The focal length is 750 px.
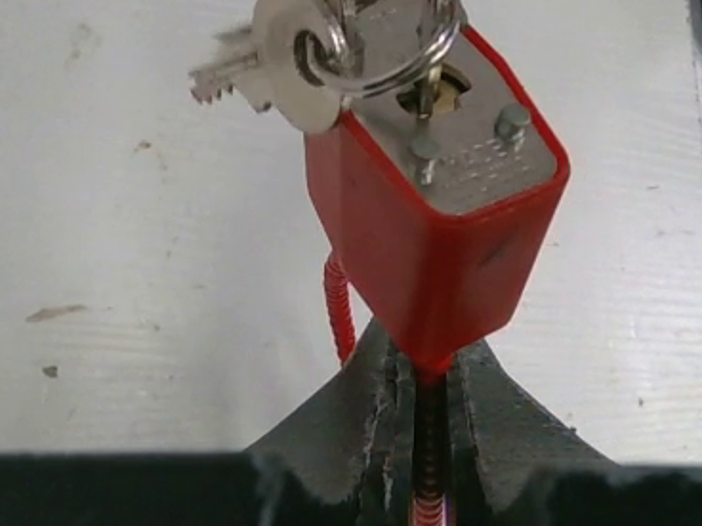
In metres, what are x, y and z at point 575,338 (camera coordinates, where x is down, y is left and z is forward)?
(0.027, -0.079, 0.258)

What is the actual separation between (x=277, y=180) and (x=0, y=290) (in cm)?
8.6

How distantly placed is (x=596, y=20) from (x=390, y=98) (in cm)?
25.4

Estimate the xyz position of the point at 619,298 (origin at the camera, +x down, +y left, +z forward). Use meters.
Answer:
(0.013, -0.098, 0.266)

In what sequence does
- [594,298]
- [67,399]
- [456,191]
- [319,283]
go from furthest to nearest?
[594,298] → [319,283] → [67,399] → [456,191]

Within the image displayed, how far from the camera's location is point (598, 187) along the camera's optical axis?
0.903ft

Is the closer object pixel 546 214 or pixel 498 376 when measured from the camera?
pixel 546 214

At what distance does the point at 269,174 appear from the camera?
9.68 inches

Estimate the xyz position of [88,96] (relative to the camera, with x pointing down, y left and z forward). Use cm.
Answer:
(-5.2, 8.0, 23.8)

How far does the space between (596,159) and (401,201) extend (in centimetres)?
22.9

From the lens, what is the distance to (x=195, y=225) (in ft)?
0.777

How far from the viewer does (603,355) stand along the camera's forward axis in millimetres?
259

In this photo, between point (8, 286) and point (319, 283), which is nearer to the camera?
point (8, 286)

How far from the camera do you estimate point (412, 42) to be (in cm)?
7.6

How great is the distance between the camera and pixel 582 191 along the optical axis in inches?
10.76

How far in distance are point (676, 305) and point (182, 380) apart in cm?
17.8

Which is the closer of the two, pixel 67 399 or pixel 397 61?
pixel 397 61

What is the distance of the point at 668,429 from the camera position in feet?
0.849

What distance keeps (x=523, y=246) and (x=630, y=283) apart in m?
0.210

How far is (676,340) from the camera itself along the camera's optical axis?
0.268 meters

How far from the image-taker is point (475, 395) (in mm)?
98

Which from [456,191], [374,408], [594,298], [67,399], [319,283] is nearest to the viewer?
[456,191]
